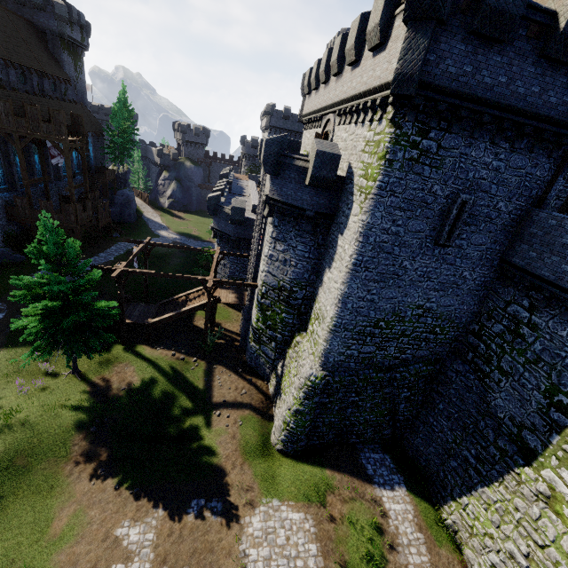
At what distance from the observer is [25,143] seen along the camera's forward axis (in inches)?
993

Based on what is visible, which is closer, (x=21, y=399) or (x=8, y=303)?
(x=21, y=399)

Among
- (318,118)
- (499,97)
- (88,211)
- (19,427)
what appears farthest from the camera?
(88,211)

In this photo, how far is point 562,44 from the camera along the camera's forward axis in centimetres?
977

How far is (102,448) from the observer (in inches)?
630

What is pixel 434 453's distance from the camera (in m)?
16.7

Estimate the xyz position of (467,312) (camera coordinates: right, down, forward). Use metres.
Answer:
(10.28, 1.62, 15.93)

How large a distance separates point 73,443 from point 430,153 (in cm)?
2310

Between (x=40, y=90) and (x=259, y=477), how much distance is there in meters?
49.7

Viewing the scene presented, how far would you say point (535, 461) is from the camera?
12.3 metres

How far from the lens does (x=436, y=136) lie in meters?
11.5

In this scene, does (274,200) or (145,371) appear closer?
(274,200)

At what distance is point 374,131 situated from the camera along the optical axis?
41.5 ft

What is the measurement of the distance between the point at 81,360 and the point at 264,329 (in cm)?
1339

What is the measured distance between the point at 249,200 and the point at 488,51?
31223mm

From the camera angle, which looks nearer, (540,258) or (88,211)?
(540,258)

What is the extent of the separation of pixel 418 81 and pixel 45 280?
19325 mm

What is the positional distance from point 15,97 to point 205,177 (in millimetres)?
42827

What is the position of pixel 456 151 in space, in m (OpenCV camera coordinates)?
(7.19, -5.53, 11.84)

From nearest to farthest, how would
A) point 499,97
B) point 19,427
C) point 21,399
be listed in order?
point 499,97 → point 19,427 → point 21,399

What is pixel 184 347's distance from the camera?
23.7m

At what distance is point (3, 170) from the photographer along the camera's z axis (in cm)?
2786

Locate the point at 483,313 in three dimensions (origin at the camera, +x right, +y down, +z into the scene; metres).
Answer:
(10.97, 1.64, 15.64)
